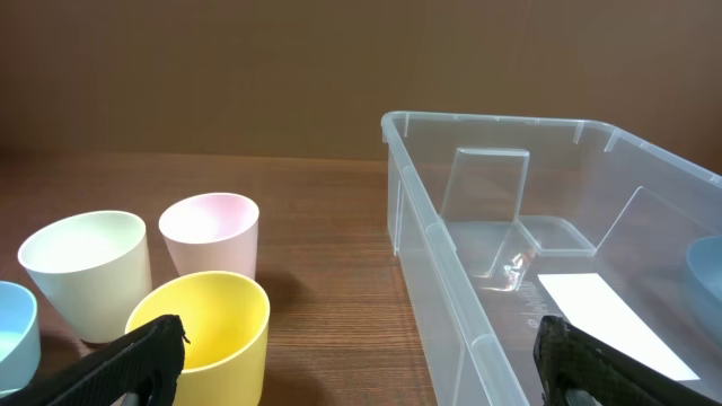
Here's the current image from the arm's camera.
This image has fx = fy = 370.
To be in line with the blue bowl seen at (18, 303), the fingertips should slide 0.252 m to the left.
Ignoring sideways offset, the blue bowl seen at (18, 303) is ahead of the fingertips along the approach axis by 0.136 m.
